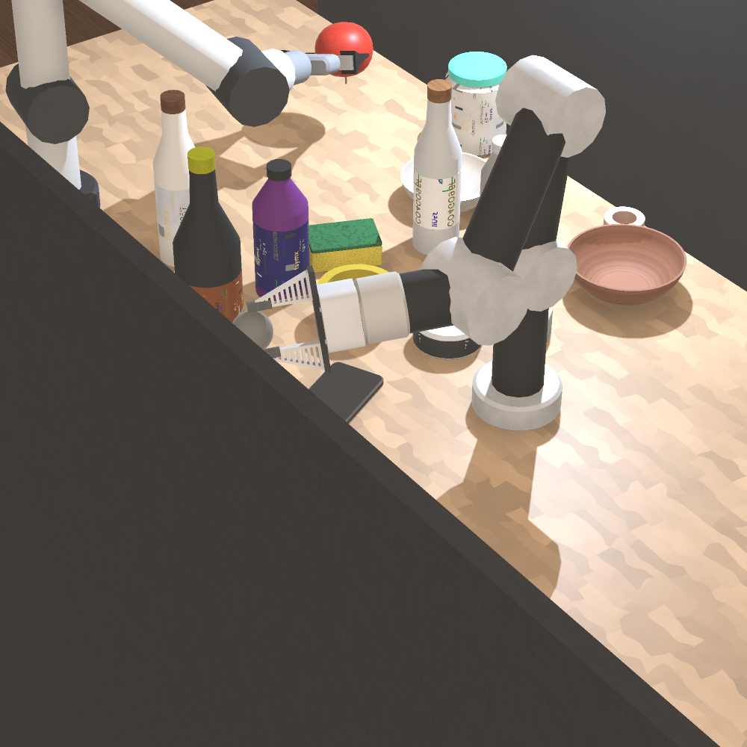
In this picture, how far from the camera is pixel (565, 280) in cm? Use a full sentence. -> Pixel (565, 280) appears at a camera distance of 211 centimetres.
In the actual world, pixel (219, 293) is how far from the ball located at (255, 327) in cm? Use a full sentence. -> The 3D distance between pixel (219, 293) and the ball located at (255, 327) comes to 28 centimetres.
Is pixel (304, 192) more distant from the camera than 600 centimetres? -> no
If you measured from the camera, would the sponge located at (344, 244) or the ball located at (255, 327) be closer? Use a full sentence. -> Of the ball located at (255, 327) and the sponge located at (344, 244), the one nearer the lens is the ball.
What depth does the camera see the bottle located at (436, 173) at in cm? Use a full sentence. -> The bottle located at (436, 173) is at a depth of 241 centimetres.
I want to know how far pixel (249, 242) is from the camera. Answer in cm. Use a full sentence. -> Pixel (249, 242) appears at a camera distance of 251 centimetres.
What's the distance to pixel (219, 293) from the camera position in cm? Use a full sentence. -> By my estimate, pixel (219, 293) is 218 centimetres from the camera.
